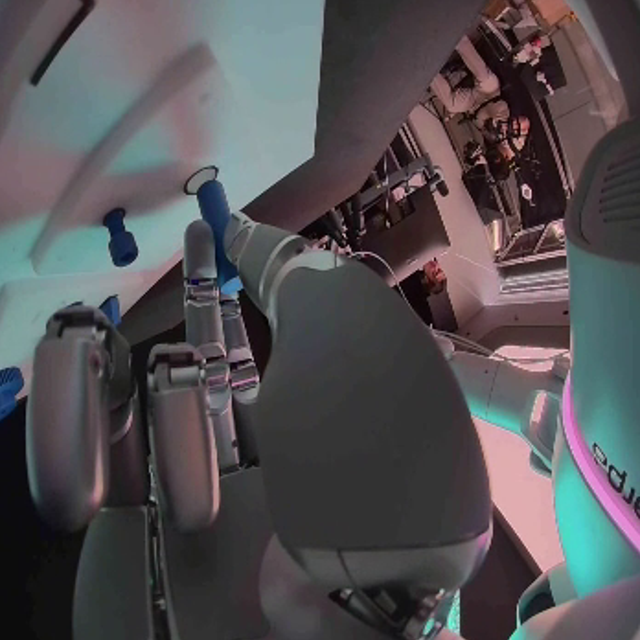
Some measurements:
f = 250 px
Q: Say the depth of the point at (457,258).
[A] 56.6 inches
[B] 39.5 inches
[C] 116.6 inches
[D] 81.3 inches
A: [C]
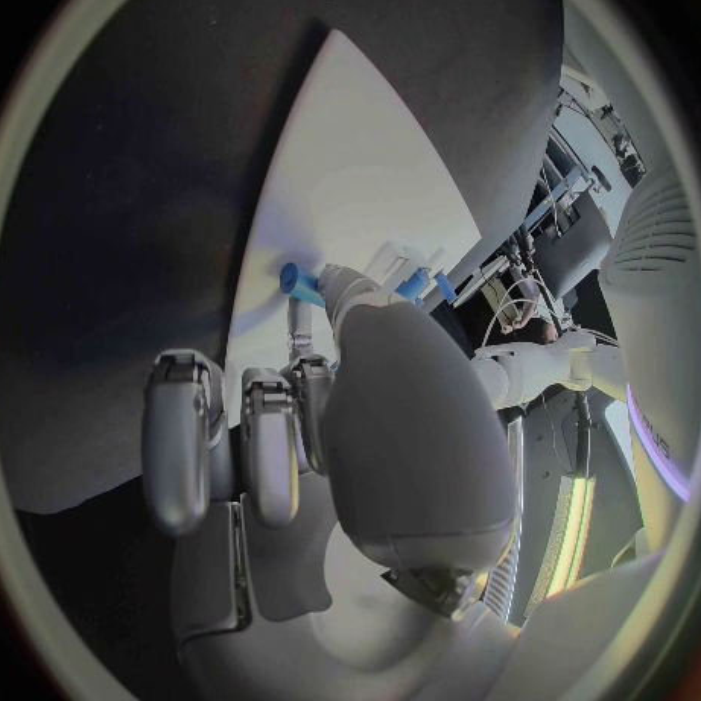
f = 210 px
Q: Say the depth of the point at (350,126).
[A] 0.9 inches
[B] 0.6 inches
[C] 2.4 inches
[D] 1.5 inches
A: [C]
